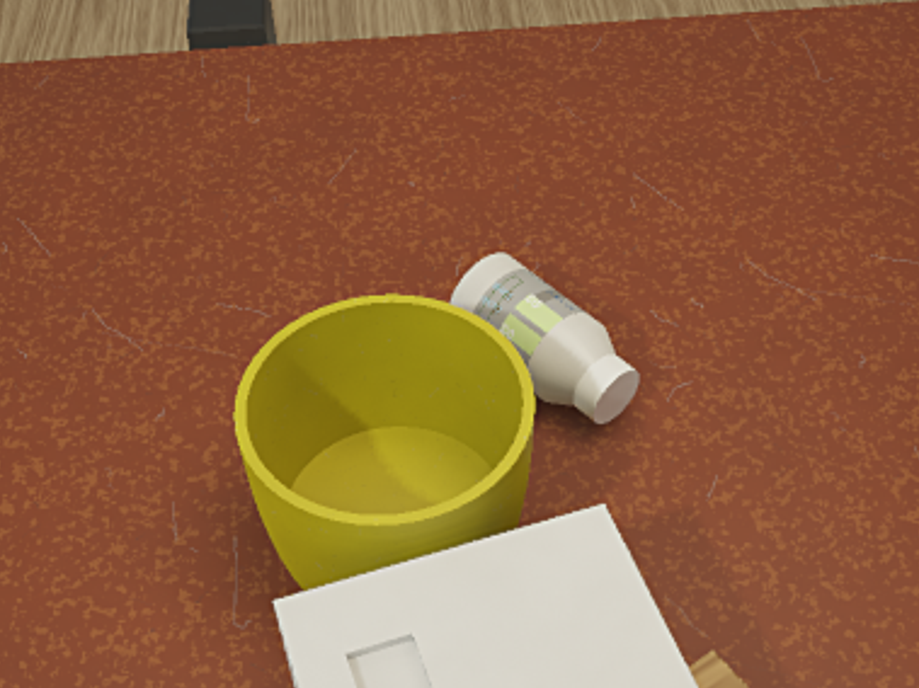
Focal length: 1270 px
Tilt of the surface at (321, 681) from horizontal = 0 deg
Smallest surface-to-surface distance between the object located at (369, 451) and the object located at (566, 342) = 3.0 cm
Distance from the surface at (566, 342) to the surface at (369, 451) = 10.4 cm
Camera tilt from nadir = 43 deg
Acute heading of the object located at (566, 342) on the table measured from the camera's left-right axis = 48 deg
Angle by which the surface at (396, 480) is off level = 0 deg
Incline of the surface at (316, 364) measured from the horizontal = 88 deg
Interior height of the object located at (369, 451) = 7.8 cm
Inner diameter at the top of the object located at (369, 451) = 11.1 cm
